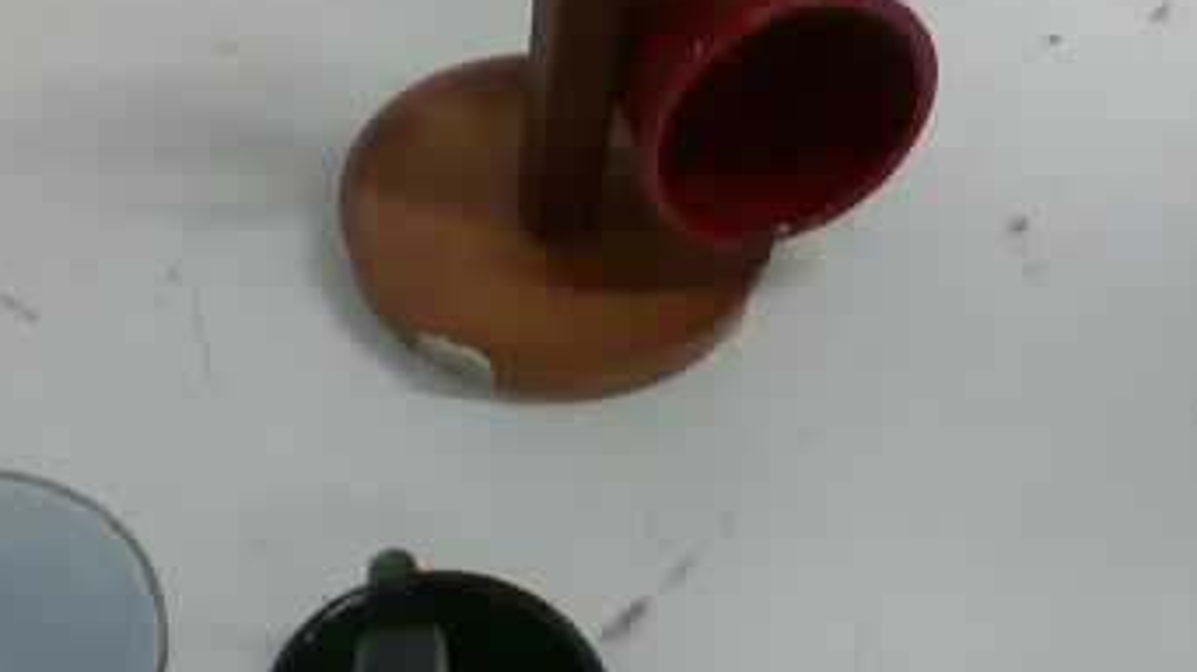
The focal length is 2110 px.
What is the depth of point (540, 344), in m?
0.633
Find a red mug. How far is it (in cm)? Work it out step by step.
Location: (775, 75)
Edge pixels: (631, 54), (932, 54)
Span in the image = 932 - 631 = 301 px
Actual span: about 8.5 cm
Depth = focal length * actual span / span in the image = 2110 * 8.5 / 301 = 59.6 cm
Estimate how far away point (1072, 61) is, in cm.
76.3
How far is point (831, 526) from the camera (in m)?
0.622
